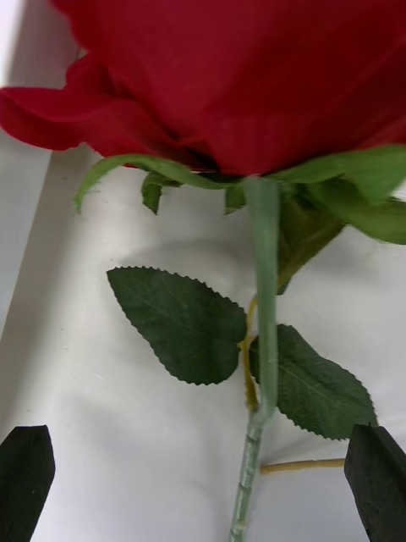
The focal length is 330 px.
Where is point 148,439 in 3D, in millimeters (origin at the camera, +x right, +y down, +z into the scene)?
(-23, 75, 146)

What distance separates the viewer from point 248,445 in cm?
14.2

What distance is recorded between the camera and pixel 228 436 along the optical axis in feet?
0.464

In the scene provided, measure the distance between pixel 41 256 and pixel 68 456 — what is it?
0.316 feet

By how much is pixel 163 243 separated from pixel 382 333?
0.288 feet

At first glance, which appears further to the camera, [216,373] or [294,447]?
[294,447]

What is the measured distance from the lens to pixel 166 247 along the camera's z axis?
0.122 metres

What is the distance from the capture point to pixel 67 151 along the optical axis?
0.115 meters

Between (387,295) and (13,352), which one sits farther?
(13,352)

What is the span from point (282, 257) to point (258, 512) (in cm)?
12.2

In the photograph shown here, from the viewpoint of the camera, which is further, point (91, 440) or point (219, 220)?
point (91, 440)

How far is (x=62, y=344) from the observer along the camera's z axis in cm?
13.8

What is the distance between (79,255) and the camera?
0.415ft

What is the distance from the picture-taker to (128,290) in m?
0.116

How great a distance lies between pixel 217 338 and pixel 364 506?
63mm

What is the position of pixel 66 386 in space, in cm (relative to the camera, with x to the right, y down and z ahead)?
(-5.9, 5.0, 14.3)

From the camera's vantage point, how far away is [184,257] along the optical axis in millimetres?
122

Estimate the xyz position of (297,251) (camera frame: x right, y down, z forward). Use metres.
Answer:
(0.032, -0.006, 0.109)

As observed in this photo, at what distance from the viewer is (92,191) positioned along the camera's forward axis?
4.70 inches

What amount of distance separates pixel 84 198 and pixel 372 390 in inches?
5.20

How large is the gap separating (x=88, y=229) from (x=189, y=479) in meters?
0.120
